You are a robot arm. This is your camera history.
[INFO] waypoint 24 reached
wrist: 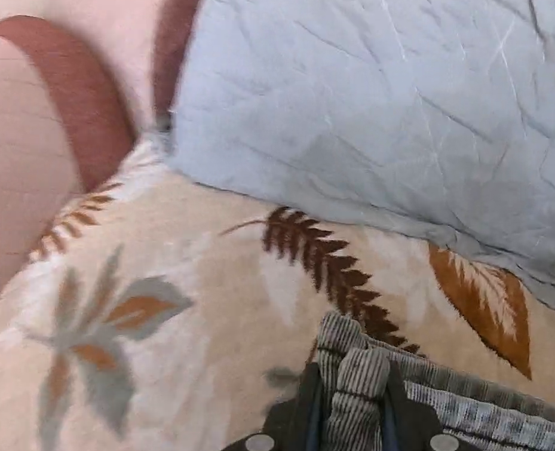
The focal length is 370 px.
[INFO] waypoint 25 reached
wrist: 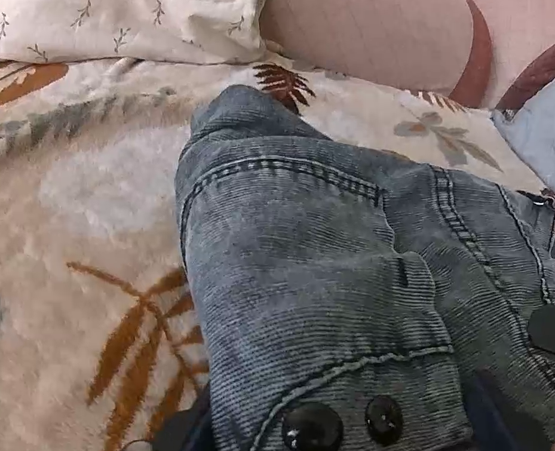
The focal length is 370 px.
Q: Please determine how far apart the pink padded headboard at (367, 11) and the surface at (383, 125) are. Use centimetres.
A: 20.0 cm
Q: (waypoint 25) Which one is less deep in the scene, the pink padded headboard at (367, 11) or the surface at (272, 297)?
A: The surface at (272, 297)
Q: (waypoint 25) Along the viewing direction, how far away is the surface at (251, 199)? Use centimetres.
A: 12.9 cm
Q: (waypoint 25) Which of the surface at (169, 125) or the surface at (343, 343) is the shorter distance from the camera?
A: The surface at (343, 343)
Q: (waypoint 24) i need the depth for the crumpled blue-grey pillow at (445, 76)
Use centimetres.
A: 27.9 cm
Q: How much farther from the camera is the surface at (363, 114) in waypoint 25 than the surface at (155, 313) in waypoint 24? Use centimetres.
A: 8.5 cm
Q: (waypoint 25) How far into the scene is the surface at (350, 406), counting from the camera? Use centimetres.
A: 8.5 cm
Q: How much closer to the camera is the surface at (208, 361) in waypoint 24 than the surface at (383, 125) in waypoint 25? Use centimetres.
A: 10.8 cm
